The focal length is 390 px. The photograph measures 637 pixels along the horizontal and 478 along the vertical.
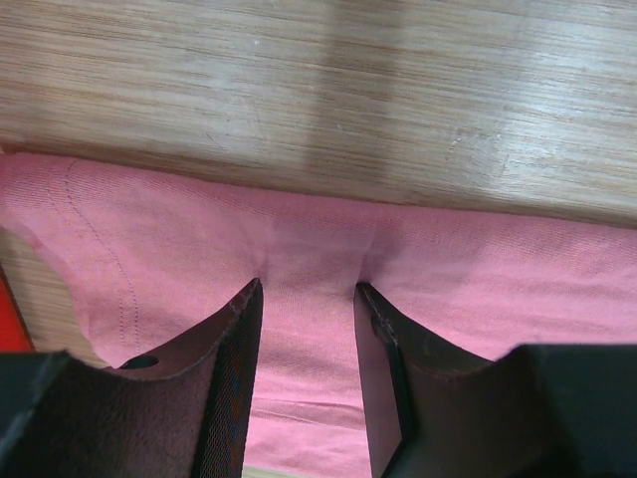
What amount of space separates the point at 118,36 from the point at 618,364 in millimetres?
125

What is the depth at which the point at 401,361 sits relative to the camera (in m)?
0.07

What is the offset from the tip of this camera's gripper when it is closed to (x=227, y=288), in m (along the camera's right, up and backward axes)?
(-0.034, -0.001, -0.008)

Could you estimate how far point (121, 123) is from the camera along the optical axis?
121 millimetres

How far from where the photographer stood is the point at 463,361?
73 mm

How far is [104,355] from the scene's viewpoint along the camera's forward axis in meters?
0.19

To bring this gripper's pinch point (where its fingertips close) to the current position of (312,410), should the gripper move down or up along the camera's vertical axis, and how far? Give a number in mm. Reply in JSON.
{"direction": "down", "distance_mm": 72}

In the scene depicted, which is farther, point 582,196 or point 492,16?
point 582,196

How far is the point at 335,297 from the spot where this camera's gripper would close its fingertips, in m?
0.01

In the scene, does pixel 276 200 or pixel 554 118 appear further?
pixel 276 200

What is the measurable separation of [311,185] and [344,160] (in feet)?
0.05

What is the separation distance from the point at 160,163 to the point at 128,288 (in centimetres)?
6.5

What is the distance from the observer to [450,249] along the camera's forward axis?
0.13 m

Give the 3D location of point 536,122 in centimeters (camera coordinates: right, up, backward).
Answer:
(5.7, 3.1, -10.2)

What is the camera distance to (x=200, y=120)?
0.12 meters

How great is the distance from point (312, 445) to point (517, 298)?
0.529ft

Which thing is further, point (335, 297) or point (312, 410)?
point (312, 410)

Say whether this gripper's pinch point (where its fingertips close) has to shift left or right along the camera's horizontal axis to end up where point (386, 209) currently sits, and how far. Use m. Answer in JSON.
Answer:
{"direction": "right", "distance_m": 0.025}

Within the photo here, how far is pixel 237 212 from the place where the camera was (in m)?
0.13

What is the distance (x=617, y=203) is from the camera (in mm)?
113

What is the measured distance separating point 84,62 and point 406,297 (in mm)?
129

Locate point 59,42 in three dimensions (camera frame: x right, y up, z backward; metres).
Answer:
(-0.072, 0.055, -0.107)

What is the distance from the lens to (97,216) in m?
0.14

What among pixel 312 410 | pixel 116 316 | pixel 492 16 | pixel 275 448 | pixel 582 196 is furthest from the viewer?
pixel 275 448

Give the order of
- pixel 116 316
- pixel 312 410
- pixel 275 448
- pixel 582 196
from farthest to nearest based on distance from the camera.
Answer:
pixel 275 448
pixel 312 410
pixel 116 316
pixel 582 196

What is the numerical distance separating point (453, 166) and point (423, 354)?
59 millimetres

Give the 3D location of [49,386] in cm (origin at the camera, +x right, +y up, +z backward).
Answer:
(-2.3, -1.2, -3.3)
